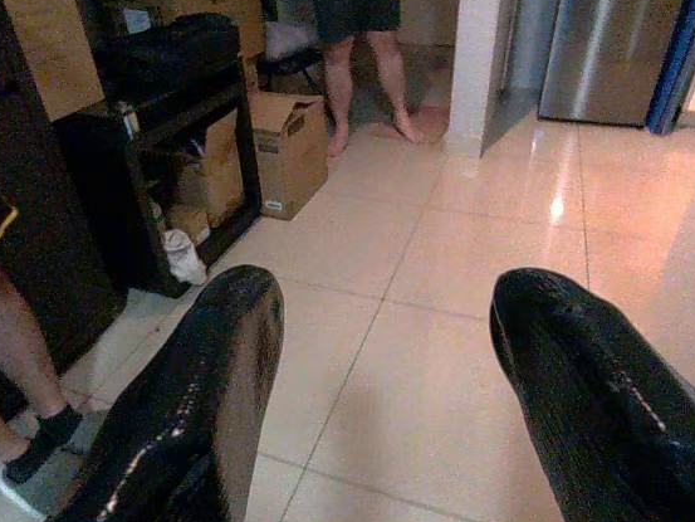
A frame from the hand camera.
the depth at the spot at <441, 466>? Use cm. The camera is 95.7cm from the spot at <441, 466>.
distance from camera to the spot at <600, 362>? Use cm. Roughly 6.8cm.
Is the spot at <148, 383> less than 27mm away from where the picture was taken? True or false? false
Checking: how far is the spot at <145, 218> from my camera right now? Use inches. 47.5in or so.
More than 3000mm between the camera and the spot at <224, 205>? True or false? false
